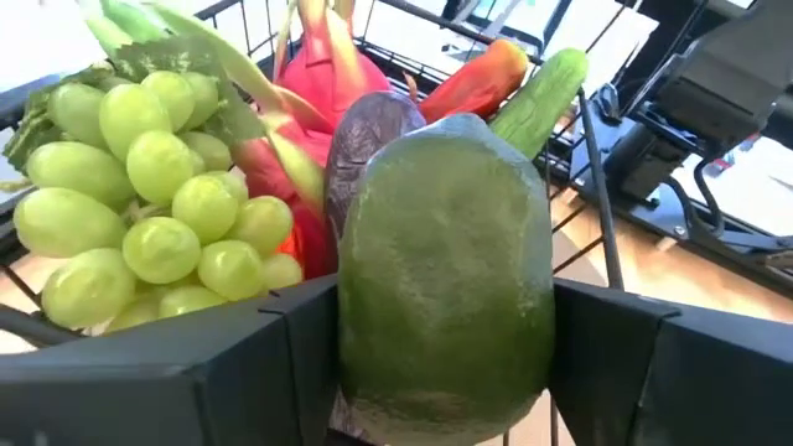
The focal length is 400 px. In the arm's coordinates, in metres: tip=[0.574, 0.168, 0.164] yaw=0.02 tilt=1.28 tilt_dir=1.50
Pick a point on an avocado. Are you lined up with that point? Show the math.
Avocado: pixel (447, 276)
Going straight down, the gripper lands at: (437, 297)
Error right in the picture ≈ -0.008 m (measured parallel to the ground, though from here the point appears right of the landing spot)
Error up in the picture ≈ -0.019 m (measured parallel to the ground, though from here the point appears above the landing spot)
Picture right, in the arm's axes = (cos(yaw), sin(yaw)) = (cos(0.02), sin(0.02)) = (1.000, 0.020)
Picture up, in the arm's axes = (-sin(yaw), cos(yaw)) = (-0.020, 1.000)
Move = error right · picture right + error up · picture up = -0.008 · (1.000, 0.020) + (-0.019) · (-0.020, 1.000) = (-0.008, -0.019) m
Goal = tip + move = (0.574, 0.168) + (-0.008, -0.019) = (0.566, 0.149) m
Length of the move = √((-0.008)² + (-0.019)²) = 0.021 m
Lined up (within 0.02 m)? 0.021 ≥ 0.02, so no
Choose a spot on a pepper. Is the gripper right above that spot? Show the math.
Pepper: pixel (475, 92)
Going straight down, the gripper lands at: (437, 297)
Error right in the picture ≈ 0.037 m
Error up in the picture ≈ 0.177 m
Picture right, in the arm's axes = (cos(yaw), sin(yaw)) = (cos(0.02), sin(0.02)) = (1.000, 0.020)
Picture up, in the arm's axes = (-sin(yaw), cos(yaw)) = (-0.020, 1.000)
Move = error right · picture right + error up · picture up = 0.037 · (1.000, 0.020) + 0.177 · (-0.020, 1.000) = (0.033, 0.178) m
Goal = tip + move = (0.574, 0.168) + (0.033, 0.178) = (0.607, 0.346) m
Length of the move = √(0.033² + 0.178²) = 0.181 m
Lined up (within 0.02 m)? 0.181 ≥ 0.02, so no
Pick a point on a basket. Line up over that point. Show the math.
Basket: pixel (29, 326)
Going straight down, the gripper lands at: (437, 297)
Error right in the picture ≈ -0.093 m
Error up in the picture ≈ -0.017 m
Picture right, in the arm's axes = (cos(yaw), sin(yaw)) = (cos(0.02), sin(0.02)) = (1.000, 0.020)
Picture up, in the arm's axes = (-sin(yaw), cos(yaw)) = (-0.020, 1.000)
Move = error right · picture right + error up · picture up = -0.093 · (1.000, 0.020) + (-0.017) · (-0.020, 1.000) = (-0.093, -0.019) m
Goal = tip + move = (0.574, 0.168) + (-0.093, -0.019) = (0.481, 0.149) m
Length of the move = √((-0.093)² + (-0.019)²) = 0.095 m
Lined up to begin with (within 0.02 m)? 0.095 ≥ 0.02, so no
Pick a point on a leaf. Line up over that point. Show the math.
Leaf: pixel (180, 53)
Going straight down, the gripper lands at: (437, 297)
Error right in the picture ≈ -0.099 m
Error up in the picture ≈ 0.077 m
Picture right, in the arm's axes = (cos(yaw), sin(yaw)) = (cos(0.02), sin(0.02)) = (1.000, 0.020)
Picture up, in the arm's axes = (-sin(yaw), cos(yaw)) = (-0.020, 1.000)
Move = error right · picture right + error up · picture up = -0.099 · (1.000, 0.020) + 0.077 · (-0.020, 1.000) = (-0.101, 0.075) m
Goal = tip + move = (0.574, 0.168) + (-0.101, 0.075) = (0.473, 0.243) m
Length of the move = √((-0.101)² + 0.075²) = 0.126 m
Lined up to begin with (within 0.02 m)? 0.126 ≥ 0.02, so no
